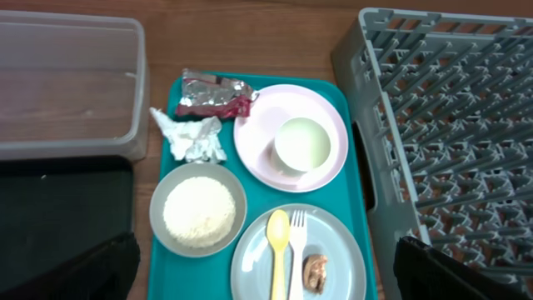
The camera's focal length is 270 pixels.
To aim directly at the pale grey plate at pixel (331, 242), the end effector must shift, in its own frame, down.
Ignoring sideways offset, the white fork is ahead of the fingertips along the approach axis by 239 mm.
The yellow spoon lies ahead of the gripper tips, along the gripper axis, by 224 mm.
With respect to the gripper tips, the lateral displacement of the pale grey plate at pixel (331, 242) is 95 mm right.
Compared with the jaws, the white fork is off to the right.
